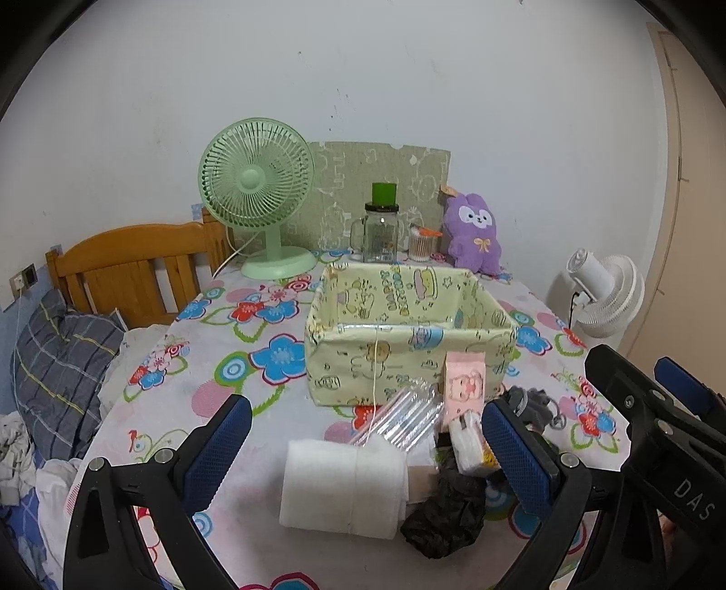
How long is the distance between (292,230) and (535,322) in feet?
1.978

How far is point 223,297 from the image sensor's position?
0.474 metres

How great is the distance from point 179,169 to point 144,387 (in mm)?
603

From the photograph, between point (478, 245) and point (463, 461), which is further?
point (478, 245)

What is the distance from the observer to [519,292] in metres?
0.547

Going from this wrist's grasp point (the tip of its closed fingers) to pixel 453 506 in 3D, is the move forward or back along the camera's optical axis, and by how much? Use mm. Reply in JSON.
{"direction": "forward", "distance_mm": 26}

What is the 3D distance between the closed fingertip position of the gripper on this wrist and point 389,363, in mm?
116

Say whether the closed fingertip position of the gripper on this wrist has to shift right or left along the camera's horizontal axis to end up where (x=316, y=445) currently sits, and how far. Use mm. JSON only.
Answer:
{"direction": "left", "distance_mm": 35}

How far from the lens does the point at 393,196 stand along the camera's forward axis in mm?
540

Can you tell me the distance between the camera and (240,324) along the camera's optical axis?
40.3 centimetres

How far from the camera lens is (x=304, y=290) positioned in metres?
0.514

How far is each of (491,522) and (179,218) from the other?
0.893 m

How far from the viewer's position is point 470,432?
0.626ft

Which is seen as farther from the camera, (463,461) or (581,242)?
(581,242)

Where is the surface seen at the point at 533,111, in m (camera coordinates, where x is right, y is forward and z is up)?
(0.479, 0.524, 0.587)

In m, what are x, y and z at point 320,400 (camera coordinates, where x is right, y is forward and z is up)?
(-0.046, 0.271, -0.085)

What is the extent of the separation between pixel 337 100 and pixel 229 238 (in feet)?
1.465

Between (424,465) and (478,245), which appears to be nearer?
(424,465)

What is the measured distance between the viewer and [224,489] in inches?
7.28

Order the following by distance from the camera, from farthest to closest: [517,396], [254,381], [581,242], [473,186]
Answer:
[581,242]
[473,186]
[254,381]
[517,396]

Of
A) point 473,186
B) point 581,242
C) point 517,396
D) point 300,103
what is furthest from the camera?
point 581,242

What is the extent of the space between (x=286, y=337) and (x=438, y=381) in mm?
220

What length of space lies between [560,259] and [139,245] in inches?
52.86

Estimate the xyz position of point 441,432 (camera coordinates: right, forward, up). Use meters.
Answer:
(0.069, 0.233, -0.105)

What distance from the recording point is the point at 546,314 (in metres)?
0.467

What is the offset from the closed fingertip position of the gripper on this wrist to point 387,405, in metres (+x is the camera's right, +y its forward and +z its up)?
(0.019, 0.103, -0.042)

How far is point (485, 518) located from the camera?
17.1 centimetres
